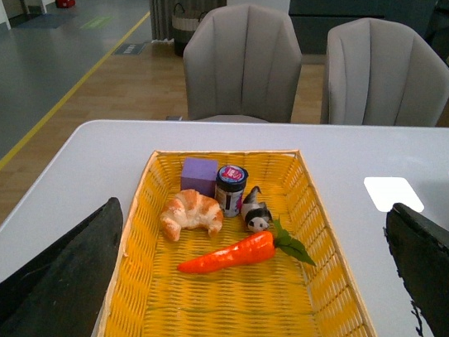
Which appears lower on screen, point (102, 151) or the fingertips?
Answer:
the fingertips
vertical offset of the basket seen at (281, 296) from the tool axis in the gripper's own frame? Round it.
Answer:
32 centimetres down
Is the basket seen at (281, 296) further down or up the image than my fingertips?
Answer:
down
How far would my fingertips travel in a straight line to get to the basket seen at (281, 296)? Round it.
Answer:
around 38 centimetres
